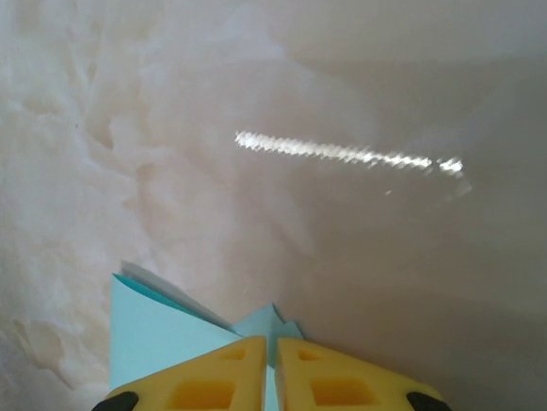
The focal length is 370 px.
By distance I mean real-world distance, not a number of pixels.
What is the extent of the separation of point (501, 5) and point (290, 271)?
63mm

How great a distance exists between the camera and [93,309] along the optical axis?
0.431 feet

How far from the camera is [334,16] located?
0.230 feet

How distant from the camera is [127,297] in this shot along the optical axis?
118mm

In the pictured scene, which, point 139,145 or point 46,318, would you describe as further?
point 46,318

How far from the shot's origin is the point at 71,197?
12.6cm

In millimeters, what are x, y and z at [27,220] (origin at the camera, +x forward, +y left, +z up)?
(144, 97, -6)

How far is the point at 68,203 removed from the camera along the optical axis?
127mm

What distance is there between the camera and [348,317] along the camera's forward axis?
0.263 feet

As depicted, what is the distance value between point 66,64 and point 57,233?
6.0 centimetres

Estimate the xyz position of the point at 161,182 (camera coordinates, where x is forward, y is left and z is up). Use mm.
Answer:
(102, 31, 6)

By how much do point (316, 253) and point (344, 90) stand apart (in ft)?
0.112

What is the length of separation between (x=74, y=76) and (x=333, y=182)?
89 millimetres

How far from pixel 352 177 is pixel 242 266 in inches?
1.43

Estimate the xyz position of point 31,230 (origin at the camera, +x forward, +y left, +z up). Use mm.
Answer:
(144, 95, -10)

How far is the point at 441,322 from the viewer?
7.0 centimetres

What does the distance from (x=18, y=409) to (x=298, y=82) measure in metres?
0.218

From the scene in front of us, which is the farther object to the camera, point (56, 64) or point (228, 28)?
point (56, 64)

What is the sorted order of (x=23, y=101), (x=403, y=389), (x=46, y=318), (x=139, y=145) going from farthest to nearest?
(x=46, y=318), (x=23, y=101), (x=139, y=145), (x=403, y=389)

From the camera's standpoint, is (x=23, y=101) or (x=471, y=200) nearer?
(x=471, y=200)

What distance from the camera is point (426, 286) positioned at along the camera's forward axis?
2.78 inches

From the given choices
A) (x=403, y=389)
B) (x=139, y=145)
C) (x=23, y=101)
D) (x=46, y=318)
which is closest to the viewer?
(x=403, y=389)

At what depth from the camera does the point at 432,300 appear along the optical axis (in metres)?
0.070
